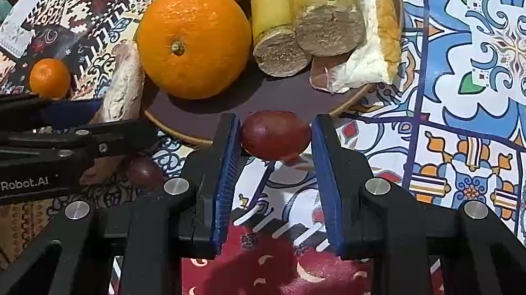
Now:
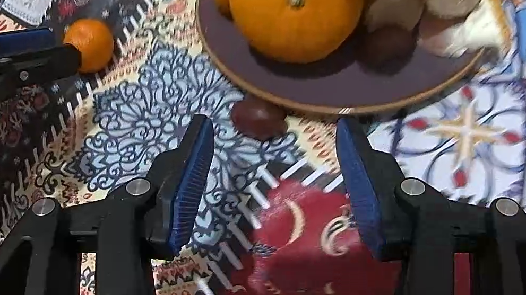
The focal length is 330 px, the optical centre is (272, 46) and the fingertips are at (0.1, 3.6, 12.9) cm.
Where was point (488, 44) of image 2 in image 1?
[373, 81]
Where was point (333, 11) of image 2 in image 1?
[213, 56]
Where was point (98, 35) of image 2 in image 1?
[56, 72]
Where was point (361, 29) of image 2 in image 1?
[255, 67]
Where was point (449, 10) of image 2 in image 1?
[325, 50]
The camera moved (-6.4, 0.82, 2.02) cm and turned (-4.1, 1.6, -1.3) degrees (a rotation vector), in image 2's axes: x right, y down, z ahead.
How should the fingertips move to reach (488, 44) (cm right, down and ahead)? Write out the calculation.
Match in image 1: (373, 81)
Lens distortion: too large to triangulate
Depth by eye ~ 14.2 cm
Right of the camera ~ 11.0 cm
Down from the camera ~ -0.1 cm
Offset = (right, down, depth) - fingertips = (11.0, -0.1, 14.2) - (0.1, 3.6, 12.9) = (10.9, -3.7, 1.3) cm
Would closing now pinch that exact spot? no
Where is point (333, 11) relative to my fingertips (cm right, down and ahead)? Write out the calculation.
Match in image 1: (213, 56)
Lens distortion: small
Without the rotation = (213, 56) rotated by (4.1, -1.6, 1.3) degrees = (203, 31)
Parallax in x = 203 - 333 = -130 px
Pixels from centre = 203 - 272 = -69 px
Depth = (focal length * move right - pixels from centre * move ahead) / parallax = (330 * (-6.4) - (-69) * 2.02) / (-130) = (-2112 - (-139.38)) / (-130) = -1972.62 / (-130) = 15.2 cm
Right of the camera = (x - centre x) * depth / focal length = (333 - 272) * 15.2 / 330 = 2.8 cm
Down from the camera = (y - centre y) * depth / focal length = (11 - 46) * 15.2 / 330 = -1.6 cm
Offset = (right, down, depth) - fingertips = (2.8, -1.6, 15.2) - (0.1, 3.6, 12.9) = (2.7, -5.2, 2.3) cm
Would closing now pinch that exact spot? no
